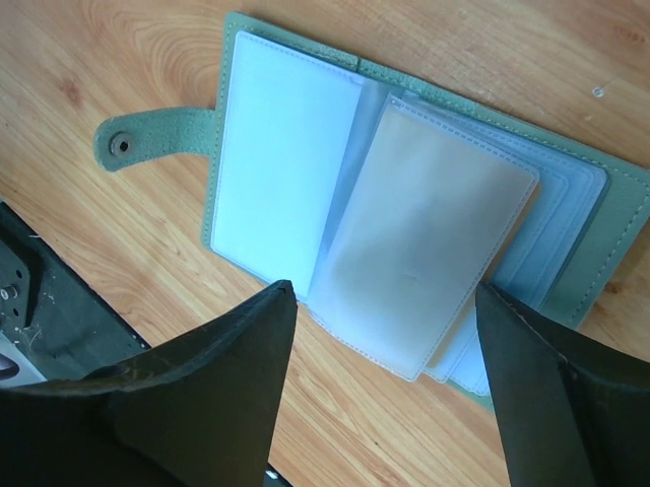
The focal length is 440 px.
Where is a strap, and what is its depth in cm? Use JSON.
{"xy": [144, 136], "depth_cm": 17.0}
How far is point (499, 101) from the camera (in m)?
0.136
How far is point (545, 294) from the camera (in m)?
0.144
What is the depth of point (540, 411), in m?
0.090
